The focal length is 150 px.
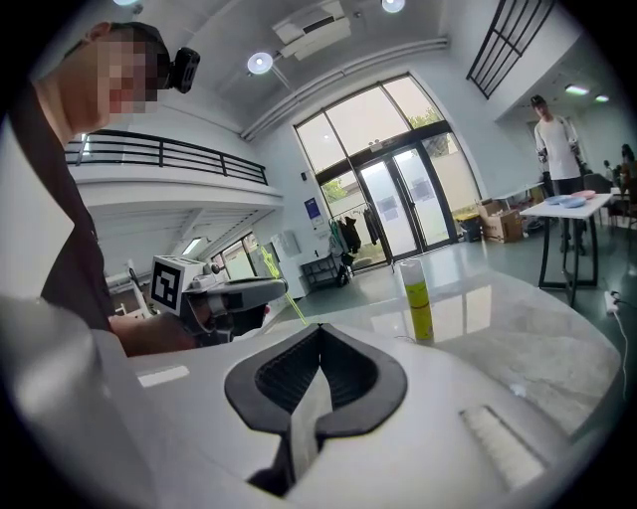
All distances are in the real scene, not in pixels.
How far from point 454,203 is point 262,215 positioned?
4754mm

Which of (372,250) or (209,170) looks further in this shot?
(372,250)

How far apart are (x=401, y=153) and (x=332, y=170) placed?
1624mm

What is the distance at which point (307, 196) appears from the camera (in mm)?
3452

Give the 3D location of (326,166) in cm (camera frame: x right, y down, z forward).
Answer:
(14.4, -205.6, 336.3)

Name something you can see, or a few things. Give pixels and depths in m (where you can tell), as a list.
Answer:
- bottle (417, 303): 0.345 m
- stick (295, 308)

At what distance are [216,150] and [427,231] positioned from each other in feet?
15.733

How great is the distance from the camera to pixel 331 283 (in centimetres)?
352.3

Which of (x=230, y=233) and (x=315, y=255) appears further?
(x=230, y=233)

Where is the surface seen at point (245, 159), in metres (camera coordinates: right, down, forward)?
(-1.875, -2.281, 3.172)

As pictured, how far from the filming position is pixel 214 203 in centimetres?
209.3

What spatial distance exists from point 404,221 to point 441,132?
2.281 meters

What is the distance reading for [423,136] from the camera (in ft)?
8.067

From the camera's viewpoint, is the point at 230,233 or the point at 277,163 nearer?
the point at 277,163

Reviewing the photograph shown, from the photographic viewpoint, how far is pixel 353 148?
3.084m

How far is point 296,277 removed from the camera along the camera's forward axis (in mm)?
3417

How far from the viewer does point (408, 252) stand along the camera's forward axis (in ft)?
10.263

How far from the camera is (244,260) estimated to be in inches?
196.68
